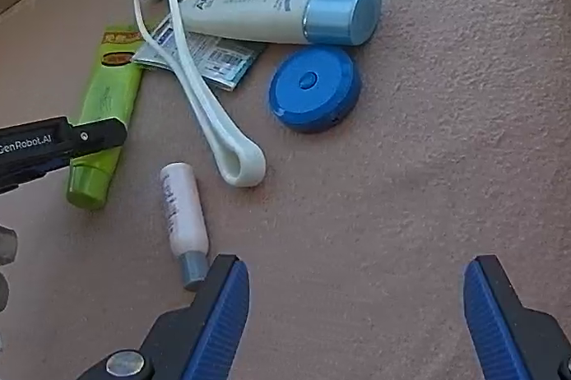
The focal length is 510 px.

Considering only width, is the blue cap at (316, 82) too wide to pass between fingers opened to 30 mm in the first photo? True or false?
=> true
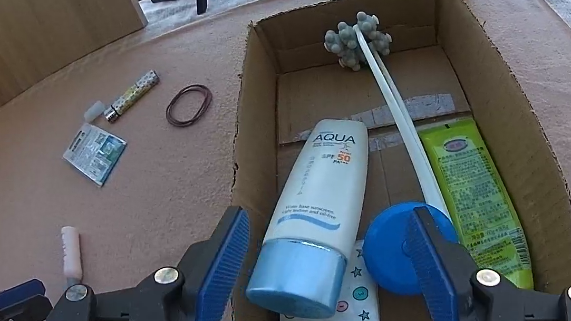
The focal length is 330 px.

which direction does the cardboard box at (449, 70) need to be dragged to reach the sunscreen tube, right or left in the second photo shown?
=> left
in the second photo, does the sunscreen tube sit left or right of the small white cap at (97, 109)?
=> right
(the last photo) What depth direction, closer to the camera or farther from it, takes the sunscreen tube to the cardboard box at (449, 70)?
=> farther
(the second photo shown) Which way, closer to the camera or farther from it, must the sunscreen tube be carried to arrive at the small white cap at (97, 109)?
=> farther
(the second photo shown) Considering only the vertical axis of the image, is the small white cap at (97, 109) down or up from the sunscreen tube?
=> up
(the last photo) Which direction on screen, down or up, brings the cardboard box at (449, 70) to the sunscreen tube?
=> down
